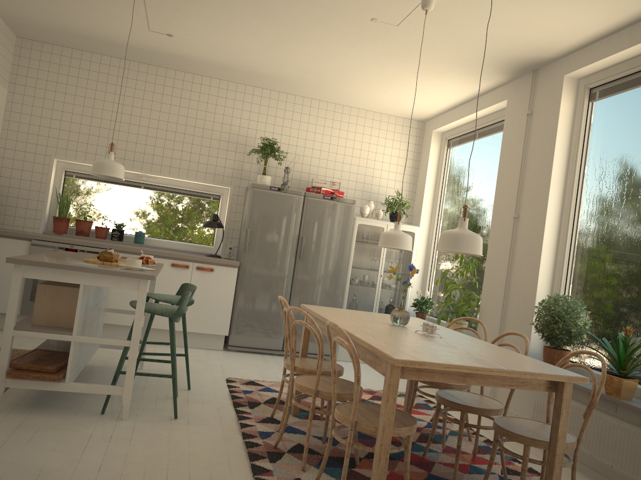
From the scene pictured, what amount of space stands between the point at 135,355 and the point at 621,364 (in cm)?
286

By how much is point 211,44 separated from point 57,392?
3251 mm

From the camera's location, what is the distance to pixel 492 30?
158 inches

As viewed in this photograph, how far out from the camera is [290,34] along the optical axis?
4.60 meters

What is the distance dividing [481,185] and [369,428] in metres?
3.75

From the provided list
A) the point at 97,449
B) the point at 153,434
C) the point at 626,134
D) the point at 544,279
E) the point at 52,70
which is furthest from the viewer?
the point at 52,70

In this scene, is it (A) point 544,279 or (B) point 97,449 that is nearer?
(B) point 97,449

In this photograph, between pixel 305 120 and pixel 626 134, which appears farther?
pixel 305 120

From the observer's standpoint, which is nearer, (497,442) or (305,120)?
(497,442)

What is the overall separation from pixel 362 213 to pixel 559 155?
7.68 feet

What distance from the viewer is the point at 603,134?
4.02 m

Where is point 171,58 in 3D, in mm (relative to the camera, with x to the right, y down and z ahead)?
(-1529, -1821, 5687)

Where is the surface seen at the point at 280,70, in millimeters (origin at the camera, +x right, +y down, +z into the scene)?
(-400, -1665, 5592)

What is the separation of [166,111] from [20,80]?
146 centimetres

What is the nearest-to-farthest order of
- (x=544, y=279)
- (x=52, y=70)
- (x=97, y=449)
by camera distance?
(x=97, y=449) < (x=544, y=279) < (x=52, y=70)

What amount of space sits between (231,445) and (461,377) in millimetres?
1418

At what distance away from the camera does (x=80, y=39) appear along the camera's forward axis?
18.0 feet

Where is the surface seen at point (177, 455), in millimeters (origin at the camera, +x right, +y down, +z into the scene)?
(-730, 1125, 2834)

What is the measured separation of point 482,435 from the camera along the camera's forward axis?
3980mm

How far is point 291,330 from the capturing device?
120 inches

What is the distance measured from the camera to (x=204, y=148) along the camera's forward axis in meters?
6.14

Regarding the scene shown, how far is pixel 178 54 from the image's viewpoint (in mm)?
5537

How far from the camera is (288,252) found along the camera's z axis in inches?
230
